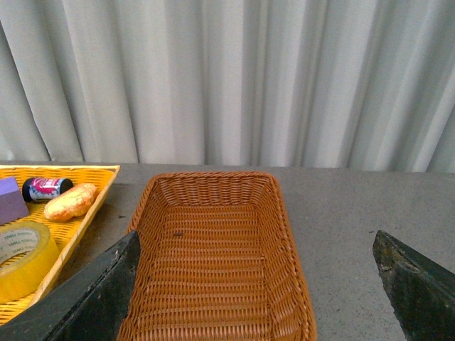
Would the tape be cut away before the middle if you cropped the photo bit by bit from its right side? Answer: no
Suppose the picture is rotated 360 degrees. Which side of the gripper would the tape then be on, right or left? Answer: left
